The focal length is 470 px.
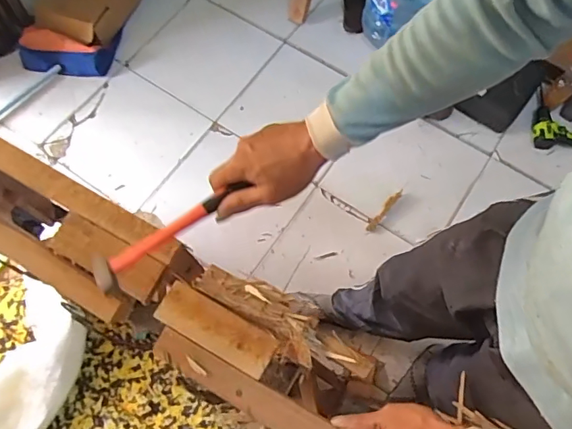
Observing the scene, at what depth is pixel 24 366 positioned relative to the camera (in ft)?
3.307

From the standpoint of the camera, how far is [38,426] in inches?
37.72

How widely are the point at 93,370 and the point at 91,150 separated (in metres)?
0.663

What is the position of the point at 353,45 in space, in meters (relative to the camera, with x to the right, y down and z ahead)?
(0.226, -0.562, 1.570)

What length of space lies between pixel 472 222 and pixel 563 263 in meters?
0.372

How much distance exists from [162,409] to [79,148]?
806 millimetres

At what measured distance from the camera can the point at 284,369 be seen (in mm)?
604

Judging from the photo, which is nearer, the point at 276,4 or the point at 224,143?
the point at 224,143

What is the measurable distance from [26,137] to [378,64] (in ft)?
4.302

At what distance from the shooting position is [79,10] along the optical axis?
4.715ft

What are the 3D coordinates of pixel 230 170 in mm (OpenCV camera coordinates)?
(-60, -48, 512)

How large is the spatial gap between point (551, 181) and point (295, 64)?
87.2cm

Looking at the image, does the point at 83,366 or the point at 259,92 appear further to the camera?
the point at 259,92

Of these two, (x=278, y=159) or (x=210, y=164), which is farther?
(x=210, y=164)

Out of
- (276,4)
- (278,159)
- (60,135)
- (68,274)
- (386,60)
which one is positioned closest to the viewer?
(386,60)

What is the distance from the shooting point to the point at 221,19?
5.226ft

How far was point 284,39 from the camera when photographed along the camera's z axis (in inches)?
62.61

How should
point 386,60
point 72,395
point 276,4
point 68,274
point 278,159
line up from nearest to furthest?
point 386,60
point 278,159
point 68,274
point 72,395
point 276,4

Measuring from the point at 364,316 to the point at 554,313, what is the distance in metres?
0.700

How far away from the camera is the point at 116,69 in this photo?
1.483 metres

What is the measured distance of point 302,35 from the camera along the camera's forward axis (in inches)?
62.87

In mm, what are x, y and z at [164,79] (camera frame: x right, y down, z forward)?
(-392, -438, 1526)

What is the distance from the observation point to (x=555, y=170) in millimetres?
1425
